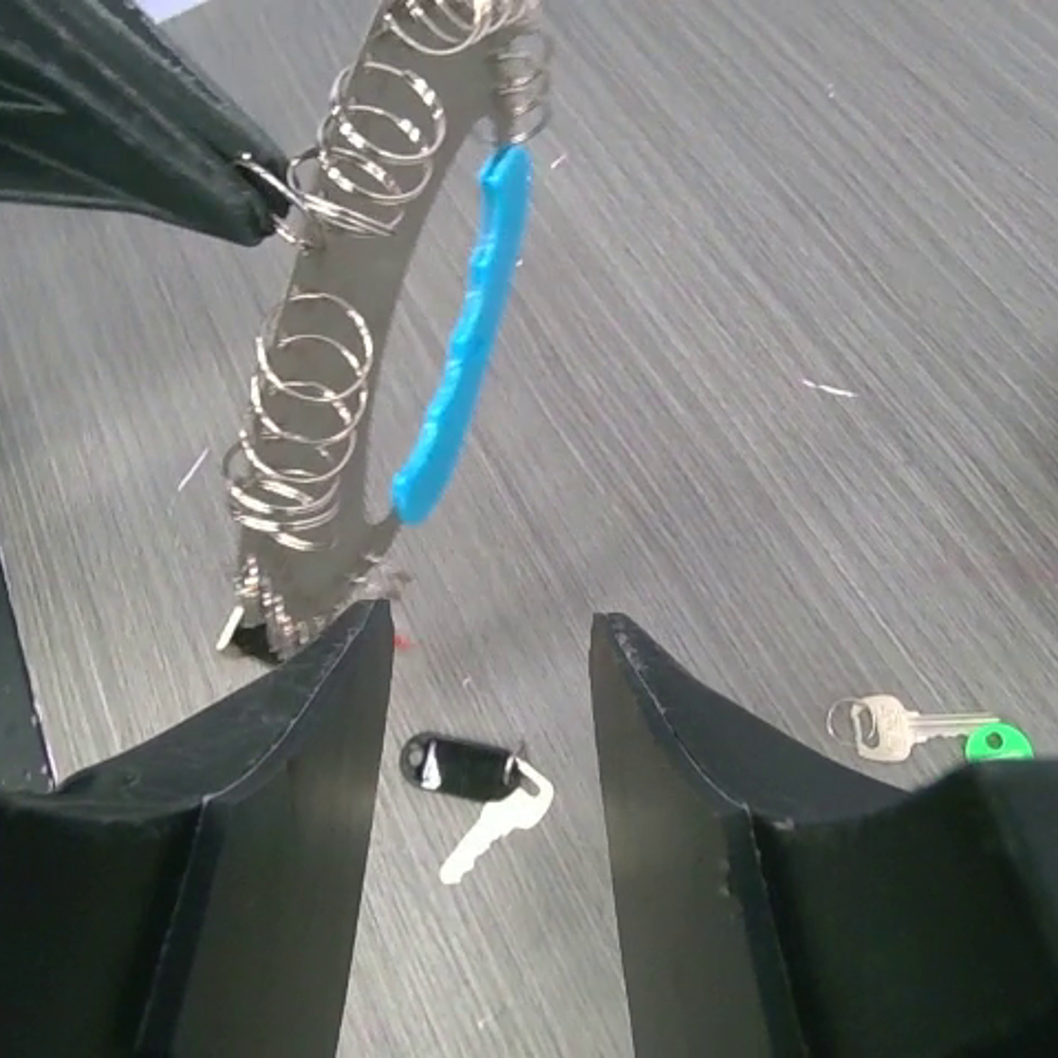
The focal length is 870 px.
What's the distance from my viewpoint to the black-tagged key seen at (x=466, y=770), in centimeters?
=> 33.4
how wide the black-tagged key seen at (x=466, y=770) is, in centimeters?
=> 2.1
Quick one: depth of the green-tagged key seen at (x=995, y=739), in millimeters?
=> 312
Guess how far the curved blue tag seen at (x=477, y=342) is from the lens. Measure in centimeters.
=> 25.5
